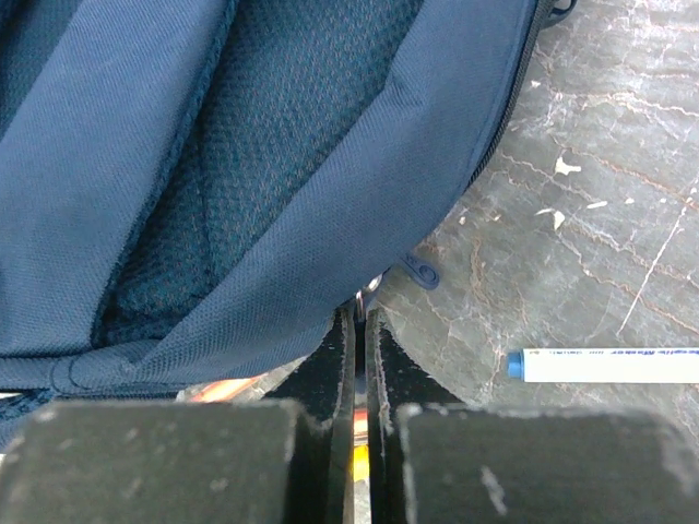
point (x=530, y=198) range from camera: 8 in
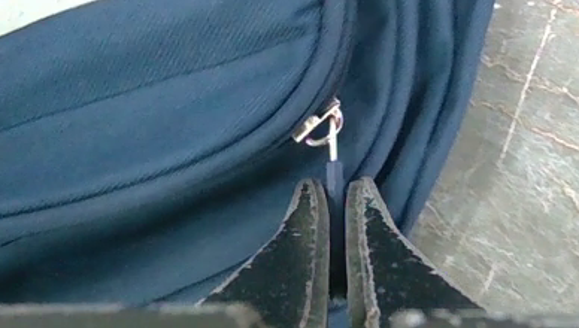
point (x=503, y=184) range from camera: 9 in
